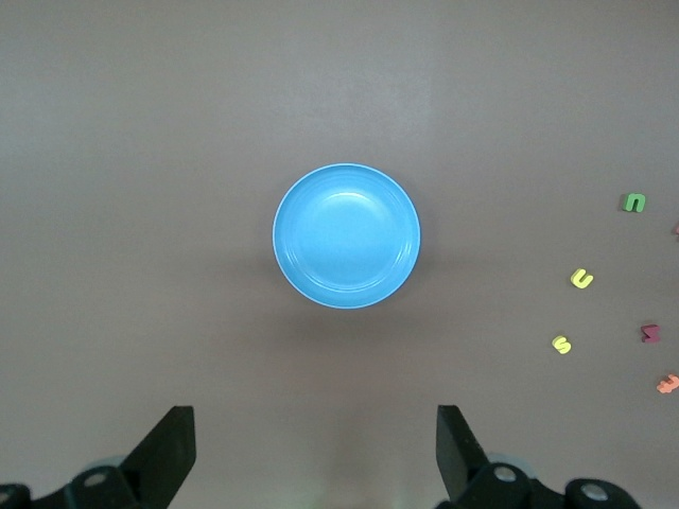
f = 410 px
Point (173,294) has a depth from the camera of 600 mm.
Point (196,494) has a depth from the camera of 669 mm.
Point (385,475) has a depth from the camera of 652 mm.
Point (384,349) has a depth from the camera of 609 mm.
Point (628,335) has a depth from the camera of 595 mm.
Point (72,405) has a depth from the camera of 643 mm.
